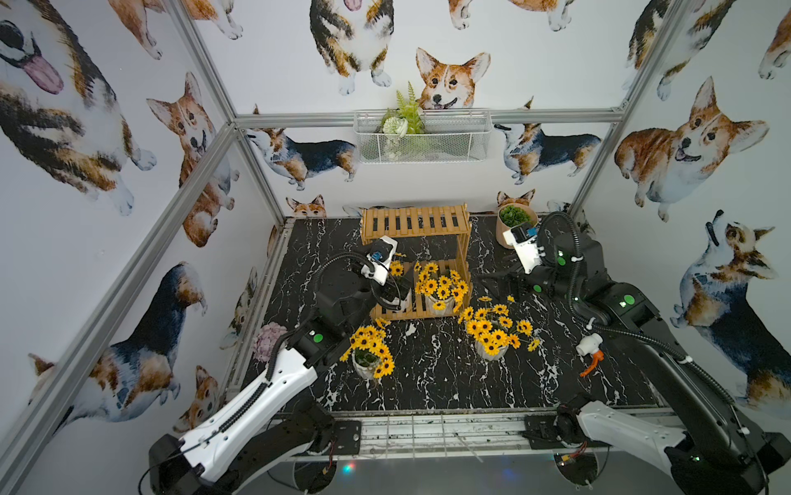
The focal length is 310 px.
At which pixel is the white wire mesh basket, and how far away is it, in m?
(459, 135), 0.860 m
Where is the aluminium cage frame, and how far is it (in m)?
(206, 166), 0.787 m
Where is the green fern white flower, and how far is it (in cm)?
(407, 119), 83.5 cm
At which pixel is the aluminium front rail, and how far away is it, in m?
(496, 434), 0.767 m
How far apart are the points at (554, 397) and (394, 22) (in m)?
1.052
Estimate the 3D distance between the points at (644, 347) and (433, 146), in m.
0.681
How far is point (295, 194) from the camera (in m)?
1.188
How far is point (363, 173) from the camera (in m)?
1.128
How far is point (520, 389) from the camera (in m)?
0.825
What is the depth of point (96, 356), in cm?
49.3
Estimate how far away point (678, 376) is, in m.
0.415
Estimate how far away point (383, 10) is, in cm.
75.7
